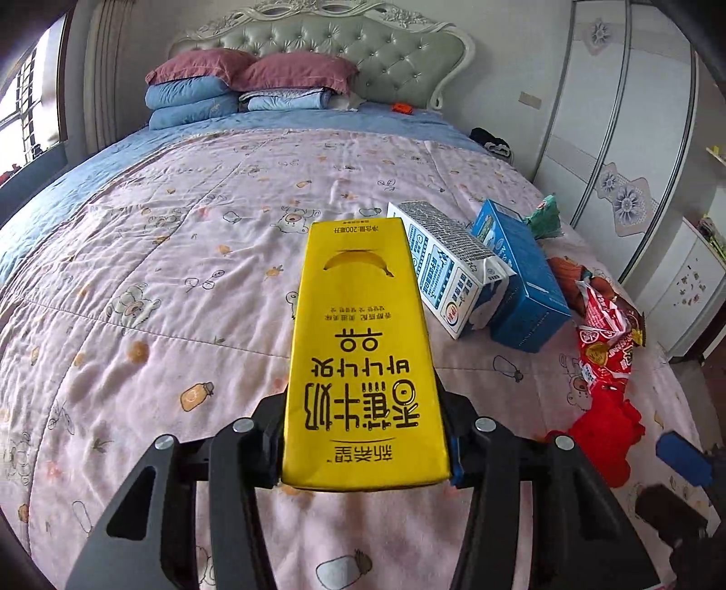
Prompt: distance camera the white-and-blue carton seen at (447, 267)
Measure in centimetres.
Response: 17.3 cm

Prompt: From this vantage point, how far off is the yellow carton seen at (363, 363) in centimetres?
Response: 8.9 cm

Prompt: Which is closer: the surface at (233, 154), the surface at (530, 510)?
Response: The surface at (530, 510)

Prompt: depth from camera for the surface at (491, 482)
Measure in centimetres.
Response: 5.3 cm

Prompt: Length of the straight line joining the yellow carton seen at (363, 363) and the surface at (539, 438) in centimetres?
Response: 13.7 cm

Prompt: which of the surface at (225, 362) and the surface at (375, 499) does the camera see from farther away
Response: The surface at (225, 362)

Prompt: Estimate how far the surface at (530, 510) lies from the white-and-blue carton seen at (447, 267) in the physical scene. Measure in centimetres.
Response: 16.0 cm

